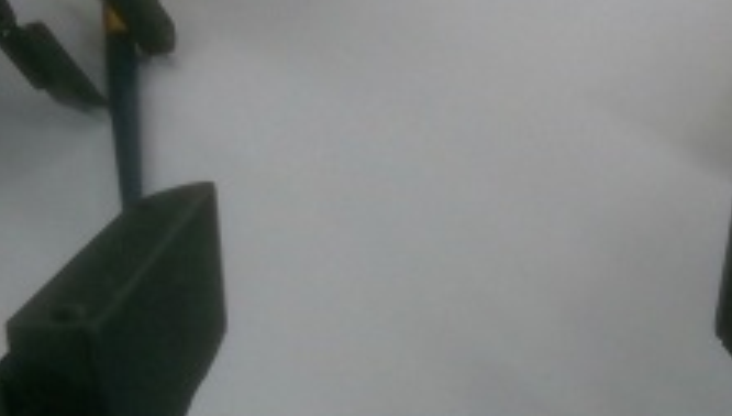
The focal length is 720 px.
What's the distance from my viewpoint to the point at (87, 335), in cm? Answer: approximately 6.6 centimetres
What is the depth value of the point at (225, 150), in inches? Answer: approximately 10.3 inches
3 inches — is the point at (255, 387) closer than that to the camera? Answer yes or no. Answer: no
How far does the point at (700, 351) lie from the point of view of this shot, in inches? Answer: approximately 7.1 inches
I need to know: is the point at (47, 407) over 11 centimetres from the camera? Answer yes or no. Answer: no
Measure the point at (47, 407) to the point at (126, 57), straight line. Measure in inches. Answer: approximately 9.9 inches
